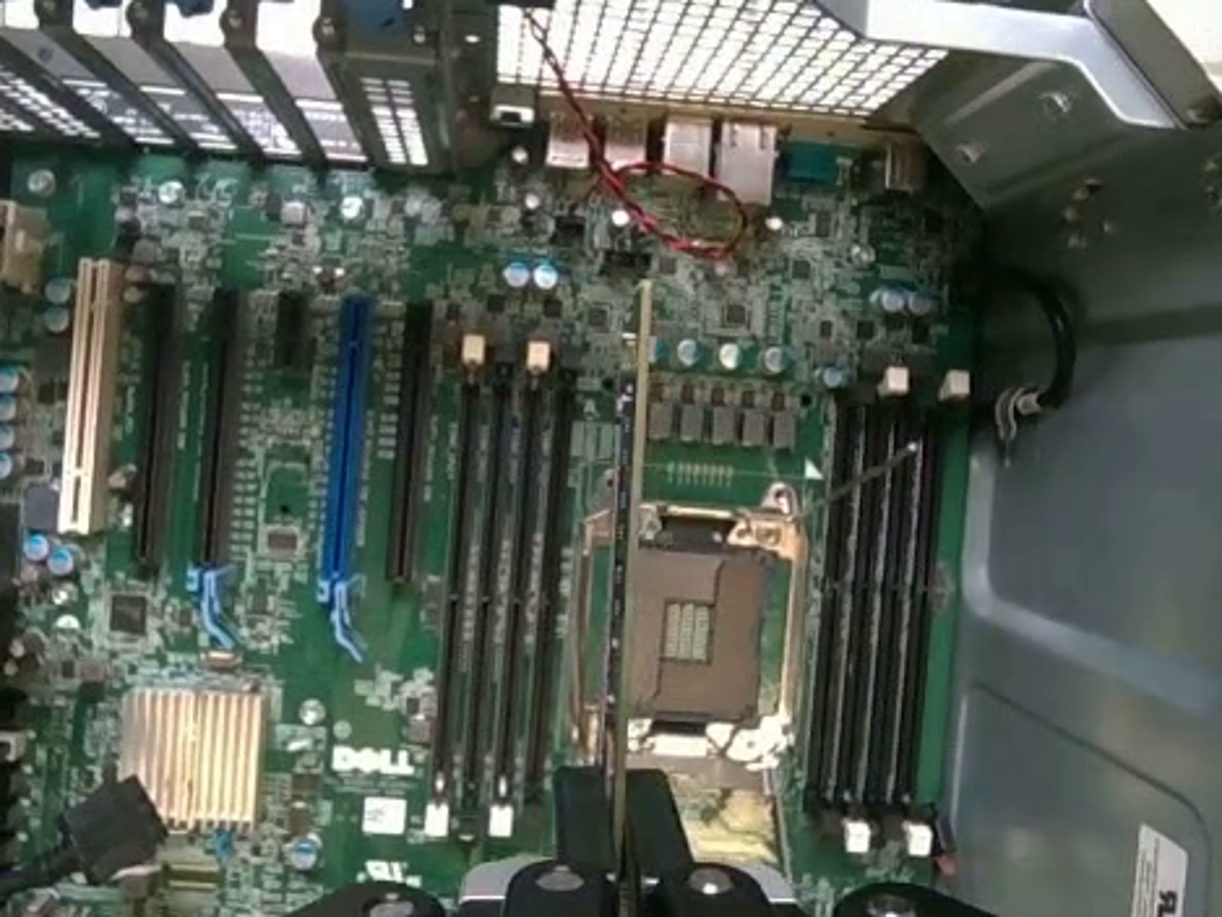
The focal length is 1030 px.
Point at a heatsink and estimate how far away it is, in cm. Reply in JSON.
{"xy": [186, 741], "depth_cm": 32.7}
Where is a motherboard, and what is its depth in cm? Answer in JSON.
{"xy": [326, 418], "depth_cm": 33.6}
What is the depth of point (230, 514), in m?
0.33
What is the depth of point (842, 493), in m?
0.32
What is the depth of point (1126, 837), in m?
0.25
